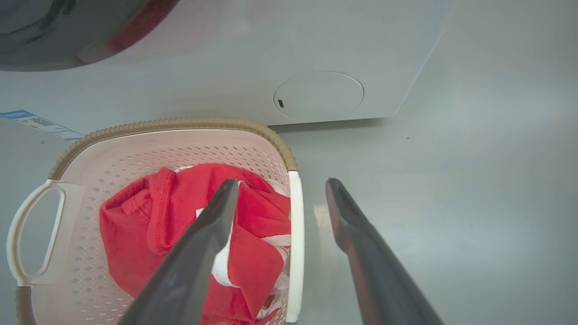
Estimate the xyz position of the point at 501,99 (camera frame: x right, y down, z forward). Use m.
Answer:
(0.307, -0.116, 0.309)

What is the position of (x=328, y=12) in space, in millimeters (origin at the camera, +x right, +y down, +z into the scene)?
(31, -133, 175)

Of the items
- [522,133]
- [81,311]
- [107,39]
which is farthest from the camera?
[522,133]

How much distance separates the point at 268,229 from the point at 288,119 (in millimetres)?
163

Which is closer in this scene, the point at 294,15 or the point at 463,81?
the point at 294,15

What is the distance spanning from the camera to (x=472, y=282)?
25.6 centimetres

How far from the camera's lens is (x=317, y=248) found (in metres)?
0.306

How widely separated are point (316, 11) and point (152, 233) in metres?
0.283

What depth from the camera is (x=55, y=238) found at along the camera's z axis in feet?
0.794

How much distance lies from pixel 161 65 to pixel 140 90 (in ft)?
0.202

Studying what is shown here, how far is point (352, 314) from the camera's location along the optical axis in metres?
0.272

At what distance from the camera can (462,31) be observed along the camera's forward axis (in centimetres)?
35.3

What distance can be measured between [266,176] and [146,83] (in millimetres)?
177

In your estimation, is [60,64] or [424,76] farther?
[424,76]

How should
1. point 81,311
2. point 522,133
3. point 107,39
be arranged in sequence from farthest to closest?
point 522,133
point 81,311
point 107,39

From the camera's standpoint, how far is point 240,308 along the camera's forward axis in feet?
0.687

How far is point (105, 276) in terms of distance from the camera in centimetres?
28.2

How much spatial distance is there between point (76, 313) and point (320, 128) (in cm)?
39.3

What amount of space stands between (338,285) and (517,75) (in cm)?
40.5

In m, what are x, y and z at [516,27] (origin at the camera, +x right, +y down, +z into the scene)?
(0.369, -0.246, 0.335)

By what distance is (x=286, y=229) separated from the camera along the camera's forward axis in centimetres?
26.4

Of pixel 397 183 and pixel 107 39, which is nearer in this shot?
pixel 107 39

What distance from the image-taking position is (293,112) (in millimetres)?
307
